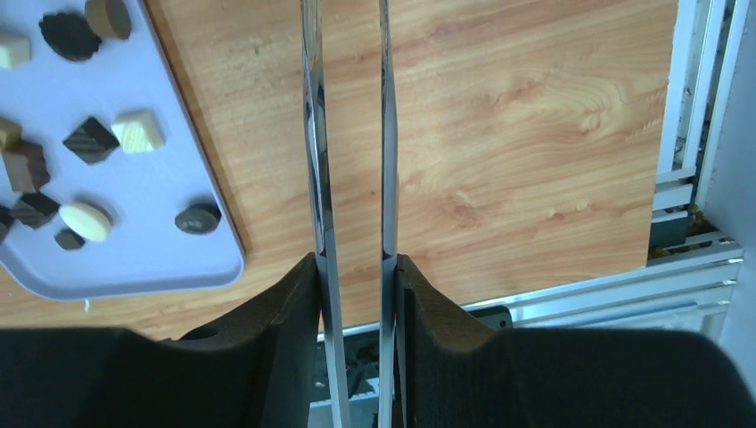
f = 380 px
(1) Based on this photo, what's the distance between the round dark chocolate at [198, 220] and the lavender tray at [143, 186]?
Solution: 5.5cm.
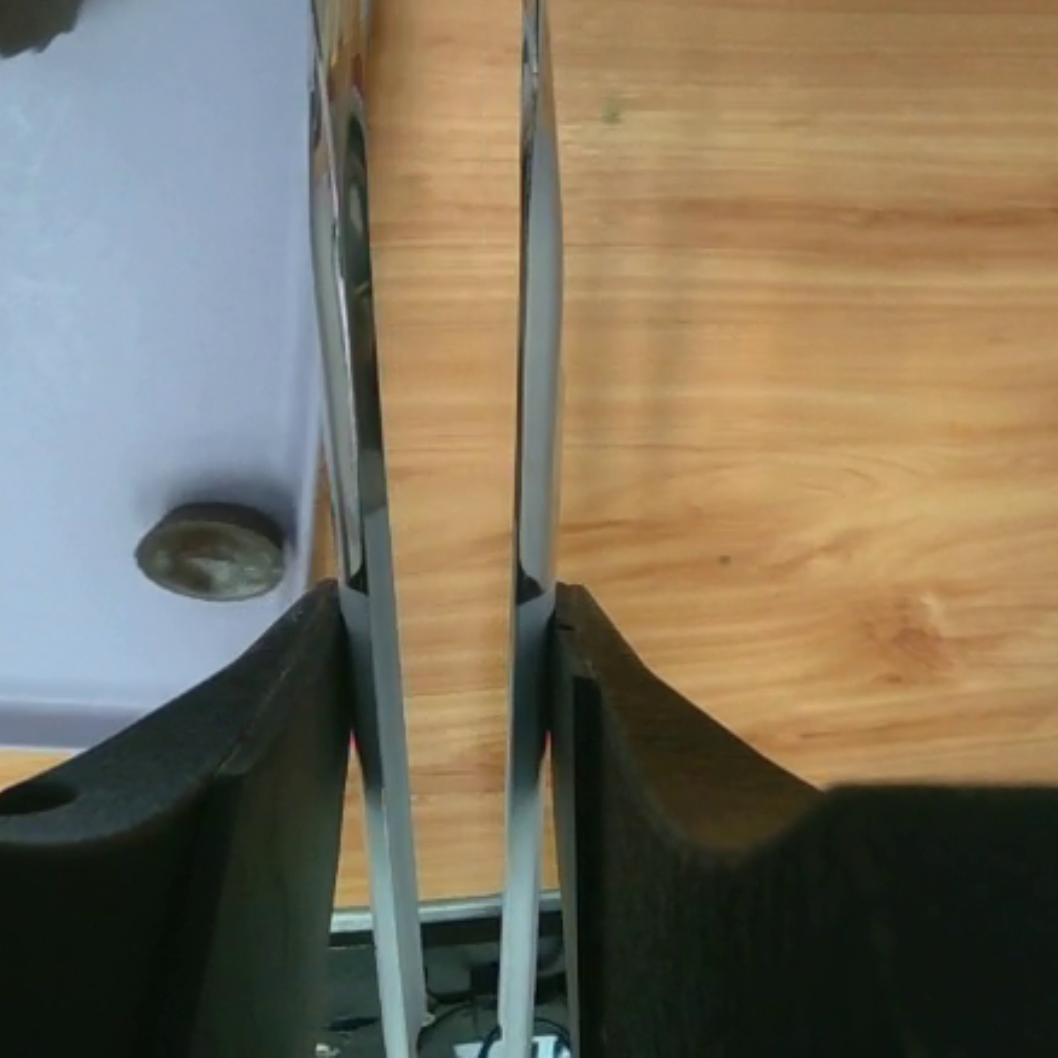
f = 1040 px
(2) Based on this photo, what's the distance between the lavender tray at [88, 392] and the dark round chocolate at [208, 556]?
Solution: 4.9cm.
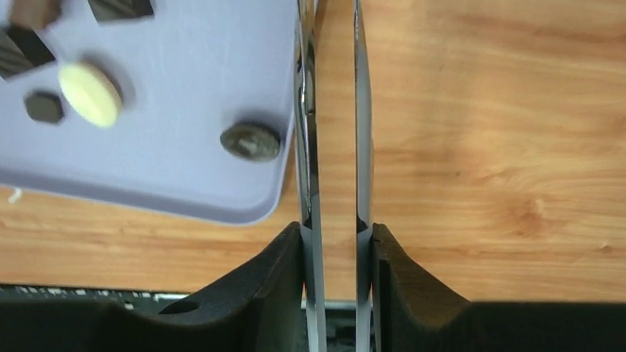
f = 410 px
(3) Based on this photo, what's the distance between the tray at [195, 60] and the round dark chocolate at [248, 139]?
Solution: 5.5cm.
